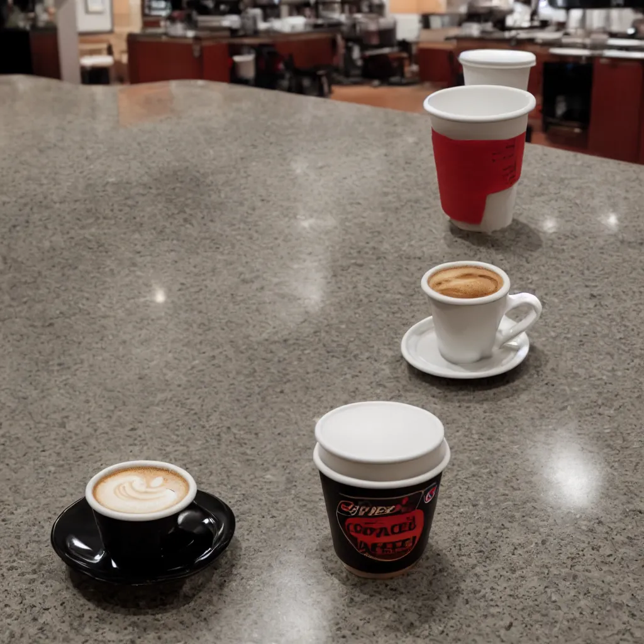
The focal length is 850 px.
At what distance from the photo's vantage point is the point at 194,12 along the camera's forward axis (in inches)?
238

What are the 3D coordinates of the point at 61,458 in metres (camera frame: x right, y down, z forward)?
(-0.28, 0.15, 0.92)

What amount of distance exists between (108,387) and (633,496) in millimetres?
633

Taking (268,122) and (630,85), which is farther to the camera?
(630,85)

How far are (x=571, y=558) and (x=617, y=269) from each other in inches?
26.8

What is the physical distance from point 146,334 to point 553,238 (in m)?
0.69

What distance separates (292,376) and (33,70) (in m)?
3.61

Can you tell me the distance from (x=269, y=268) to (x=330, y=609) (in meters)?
0.75

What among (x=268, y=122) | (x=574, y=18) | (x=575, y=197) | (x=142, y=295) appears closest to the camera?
(x=142, y=295)

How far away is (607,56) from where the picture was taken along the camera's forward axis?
171 inches

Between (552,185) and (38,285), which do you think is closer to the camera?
(38,285)

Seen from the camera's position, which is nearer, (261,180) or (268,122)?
(261,180)

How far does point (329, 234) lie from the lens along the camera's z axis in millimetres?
1480

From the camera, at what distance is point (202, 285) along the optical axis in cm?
133

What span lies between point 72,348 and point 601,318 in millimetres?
735

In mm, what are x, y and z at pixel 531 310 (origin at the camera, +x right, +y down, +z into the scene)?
(267, -15, 1087)

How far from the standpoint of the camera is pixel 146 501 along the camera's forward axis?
27.5 inches

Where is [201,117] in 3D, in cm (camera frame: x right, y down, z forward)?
(-31, -52, 217)

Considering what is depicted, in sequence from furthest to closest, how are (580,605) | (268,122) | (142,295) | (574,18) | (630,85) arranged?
(574,18) → (630,85) → (268,122) → (142,295) → (580,605)

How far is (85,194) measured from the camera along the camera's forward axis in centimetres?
164

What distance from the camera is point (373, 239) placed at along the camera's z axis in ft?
4.77

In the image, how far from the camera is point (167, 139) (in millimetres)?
1975

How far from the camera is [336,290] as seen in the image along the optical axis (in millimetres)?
1299
